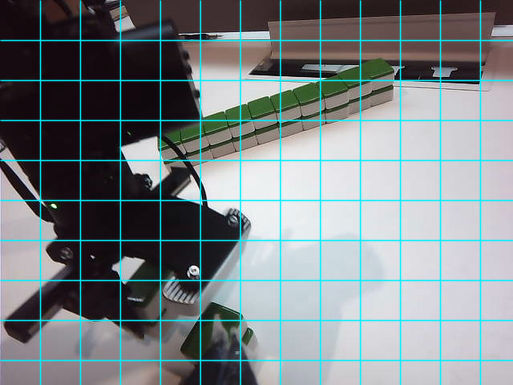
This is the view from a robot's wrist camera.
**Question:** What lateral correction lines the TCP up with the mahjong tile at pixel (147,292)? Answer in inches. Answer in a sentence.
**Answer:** Compared with the fingertips, the mahjong tile at pixel (147,292) sits off to the side by 3.0 in to the left.

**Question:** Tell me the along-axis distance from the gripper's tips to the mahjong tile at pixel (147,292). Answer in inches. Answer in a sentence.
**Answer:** The axial distance from the jaws to the mahjong tile at pixel (147,292) is 4.9 in.

